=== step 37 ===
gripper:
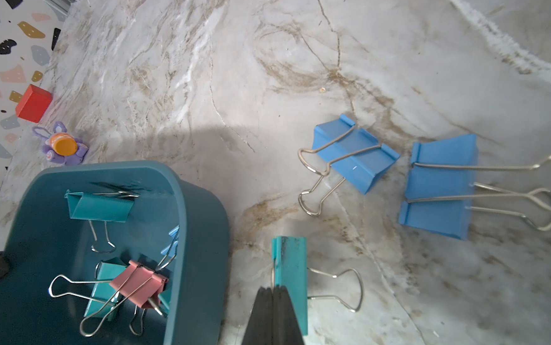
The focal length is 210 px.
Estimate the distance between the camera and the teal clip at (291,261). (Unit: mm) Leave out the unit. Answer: 116
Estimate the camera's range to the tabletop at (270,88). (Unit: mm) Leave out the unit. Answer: 203
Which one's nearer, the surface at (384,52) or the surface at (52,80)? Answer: surface at (384,52)
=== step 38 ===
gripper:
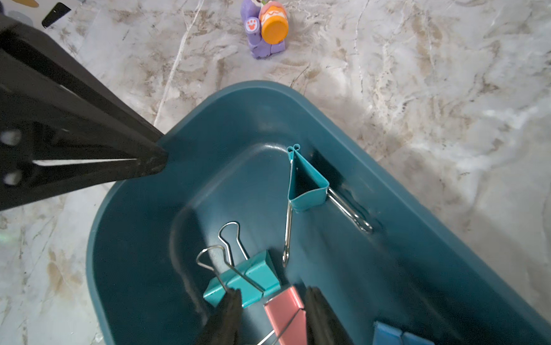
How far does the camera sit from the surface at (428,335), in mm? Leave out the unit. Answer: 131
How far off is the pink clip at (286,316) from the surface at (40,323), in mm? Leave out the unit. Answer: 239
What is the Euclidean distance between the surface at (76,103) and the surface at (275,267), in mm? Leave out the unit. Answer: 148
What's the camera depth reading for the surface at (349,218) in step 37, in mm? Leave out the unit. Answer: 149
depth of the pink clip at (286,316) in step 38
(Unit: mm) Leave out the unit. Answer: 137
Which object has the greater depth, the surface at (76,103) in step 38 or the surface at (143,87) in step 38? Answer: surface at (143,87) in step 38
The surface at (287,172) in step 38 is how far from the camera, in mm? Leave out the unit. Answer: 180
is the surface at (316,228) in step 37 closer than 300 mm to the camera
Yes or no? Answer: yes
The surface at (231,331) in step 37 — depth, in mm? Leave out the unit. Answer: 164
